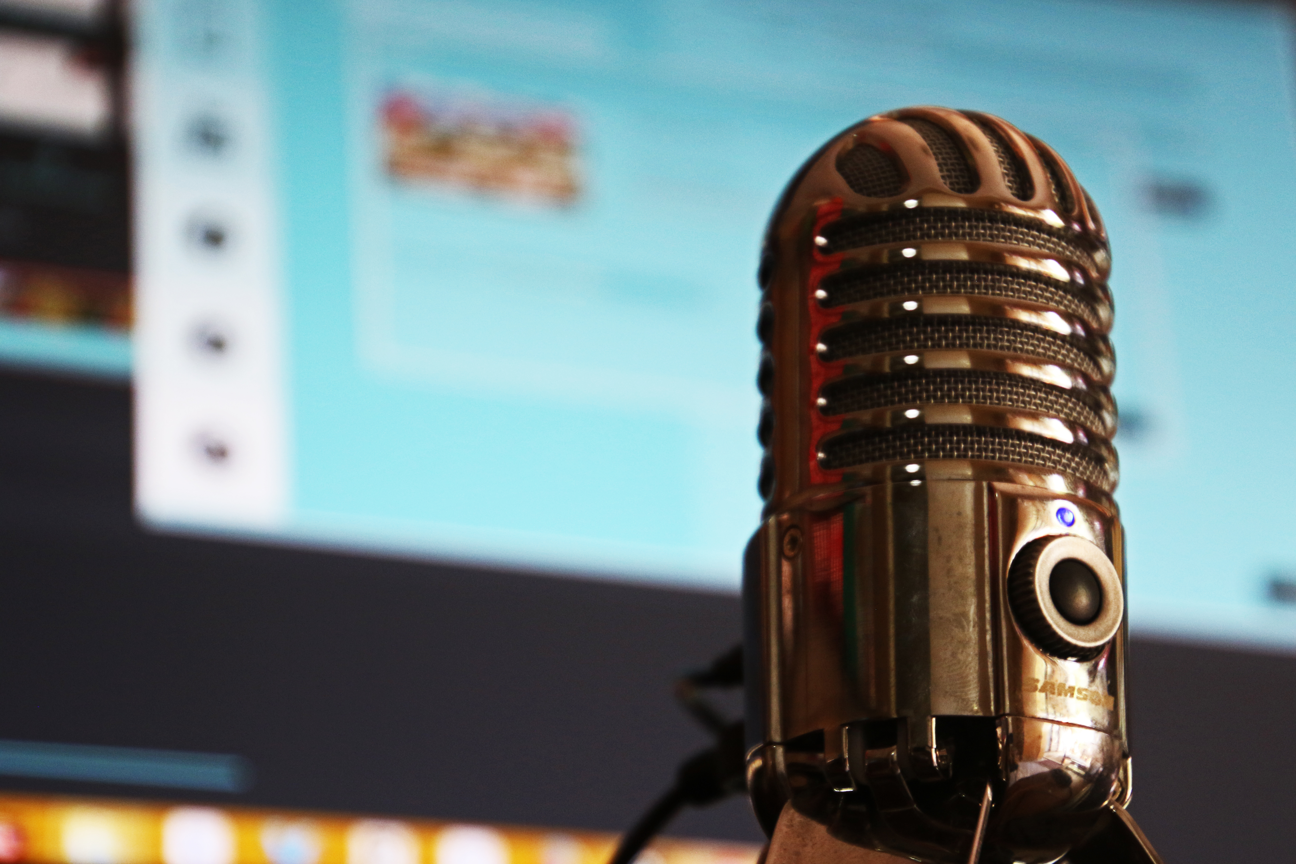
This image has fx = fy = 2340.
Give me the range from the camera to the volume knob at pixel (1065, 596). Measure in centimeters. 33.8 centimeters.
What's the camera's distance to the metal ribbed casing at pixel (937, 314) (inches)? 13.6 inches.
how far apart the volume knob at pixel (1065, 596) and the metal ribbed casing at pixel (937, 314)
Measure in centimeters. 4.5 centimeters.
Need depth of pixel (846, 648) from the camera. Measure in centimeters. 33.9 centimeters.
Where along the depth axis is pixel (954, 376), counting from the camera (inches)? 13.5 inches.
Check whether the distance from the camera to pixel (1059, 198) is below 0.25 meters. Nope.
